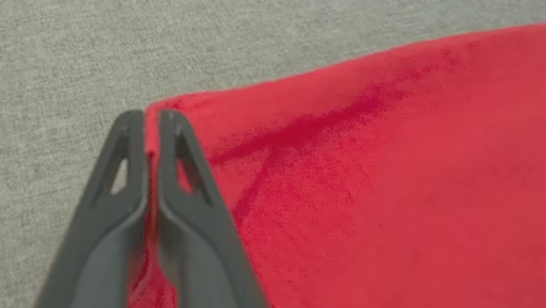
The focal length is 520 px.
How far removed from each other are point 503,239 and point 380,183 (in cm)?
3.3

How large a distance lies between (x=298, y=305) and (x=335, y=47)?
0.329 ft

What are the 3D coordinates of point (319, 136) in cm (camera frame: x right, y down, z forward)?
(1.4, -0.6, 16.9)

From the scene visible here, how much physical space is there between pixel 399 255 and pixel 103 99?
99 mm

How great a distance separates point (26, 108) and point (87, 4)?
62 millimetres

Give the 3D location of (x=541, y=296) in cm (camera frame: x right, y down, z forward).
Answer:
(6.4, 3.5, 15.2)

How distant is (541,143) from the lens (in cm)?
18.3

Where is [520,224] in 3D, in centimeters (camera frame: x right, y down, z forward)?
(6.5, 1.8, 16.5)

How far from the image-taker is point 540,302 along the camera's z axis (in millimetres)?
151

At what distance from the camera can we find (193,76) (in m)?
0.180

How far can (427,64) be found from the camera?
191 mm

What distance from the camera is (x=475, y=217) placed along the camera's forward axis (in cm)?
16.3

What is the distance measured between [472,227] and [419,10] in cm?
9.9

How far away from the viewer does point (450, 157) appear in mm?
174

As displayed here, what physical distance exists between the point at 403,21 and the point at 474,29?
0.026 metres

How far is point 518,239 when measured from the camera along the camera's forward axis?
0.530ft

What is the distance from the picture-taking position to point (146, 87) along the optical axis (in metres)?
0.173

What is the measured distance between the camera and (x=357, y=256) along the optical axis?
5.90 inches
